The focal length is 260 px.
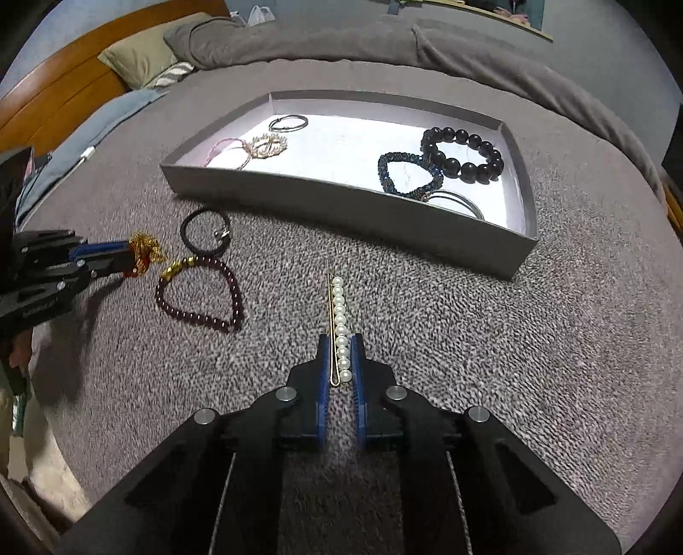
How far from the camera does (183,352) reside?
0.12 m

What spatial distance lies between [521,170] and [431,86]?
0.34 meters

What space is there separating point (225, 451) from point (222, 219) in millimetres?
162

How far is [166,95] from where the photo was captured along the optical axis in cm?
58.6

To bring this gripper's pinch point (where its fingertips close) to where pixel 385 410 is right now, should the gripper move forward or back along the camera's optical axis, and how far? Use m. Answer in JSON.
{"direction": "back", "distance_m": 0.055}

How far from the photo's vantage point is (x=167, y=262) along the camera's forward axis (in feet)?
0.53

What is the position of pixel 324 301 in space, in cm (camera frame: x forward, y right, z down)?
(13.4, -0.7, 1.1)

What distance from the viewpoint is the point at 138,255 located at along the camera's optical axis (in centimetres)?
15.4

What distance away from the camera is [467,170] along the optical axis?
0.18 m

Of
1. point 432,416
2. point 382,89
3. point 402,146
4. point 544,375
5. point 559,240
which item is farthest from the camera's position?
point 382,89

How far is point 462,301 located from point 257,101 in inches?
12.60

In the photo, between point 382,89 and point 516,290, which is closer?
point 516,290

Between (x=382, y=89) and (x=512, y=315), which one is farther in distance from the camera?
(x=382, y=89)

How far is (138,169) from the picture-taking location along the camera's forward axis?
27.3cm

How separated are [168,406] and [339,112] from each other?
32.6cm

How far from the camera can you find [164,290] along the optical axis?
14.5 cm

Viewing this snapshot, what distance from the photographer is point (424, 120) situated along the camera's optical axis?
0.24 meters

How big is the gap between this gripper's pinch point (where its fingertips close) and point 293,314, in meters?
0.03

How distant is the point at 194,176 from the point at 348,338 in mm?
169

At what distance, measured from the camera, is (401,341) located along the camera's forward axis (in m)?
0.12

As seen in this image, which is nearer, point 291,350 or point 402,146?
point 291,350

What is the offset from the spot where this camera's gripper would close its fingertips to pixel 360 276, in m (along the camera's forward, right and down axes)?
(0.012, 0.011, -0.038)

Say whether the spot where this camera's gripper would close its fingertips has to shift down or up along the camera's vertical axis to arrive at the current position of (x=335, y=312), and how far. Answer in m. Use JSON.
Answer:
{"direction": "up", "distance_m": 0.020}

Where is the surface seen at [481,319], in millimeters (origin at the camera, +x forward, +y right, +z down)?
(121, 74, 21)

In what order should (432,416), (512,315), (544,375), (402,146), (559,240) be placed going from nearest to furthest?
(432,416) → (544,375) → (512,315) → (559,240) → (402,146)

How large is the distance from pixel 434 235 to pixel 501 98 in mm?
491

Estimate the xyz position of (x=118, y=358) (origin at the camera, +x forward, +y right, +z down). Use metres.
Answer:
(0.118, -0.140, 0.050)
